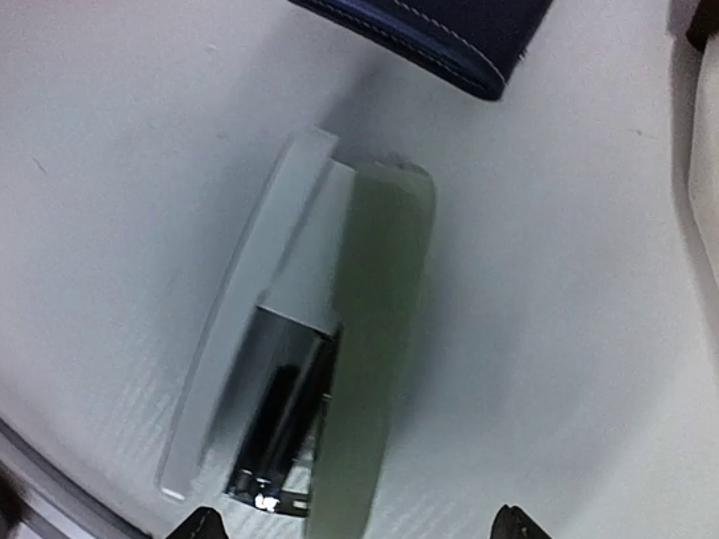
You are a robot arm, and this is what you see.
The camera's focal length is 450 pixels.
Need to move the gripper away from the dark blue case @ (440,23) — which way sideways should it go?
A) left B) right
A)
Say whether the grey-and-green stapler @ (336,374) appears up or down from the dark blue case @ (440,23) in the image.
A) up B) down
B)
